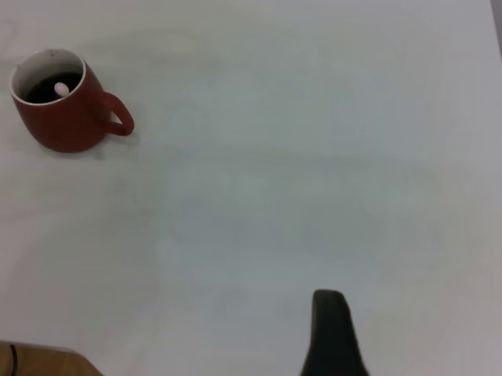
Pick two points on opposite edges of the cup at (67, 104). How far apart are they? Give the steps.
Actual size ≈ 10.2 cm
Edges: (33, 136), (97, 78)
Apparent size = √((97 − 33)² + (136 − 78)²) = 86 px
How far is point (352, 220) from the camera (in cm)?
52.6
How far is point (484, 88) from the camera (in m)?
0.622
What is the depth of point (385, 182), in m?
0.550
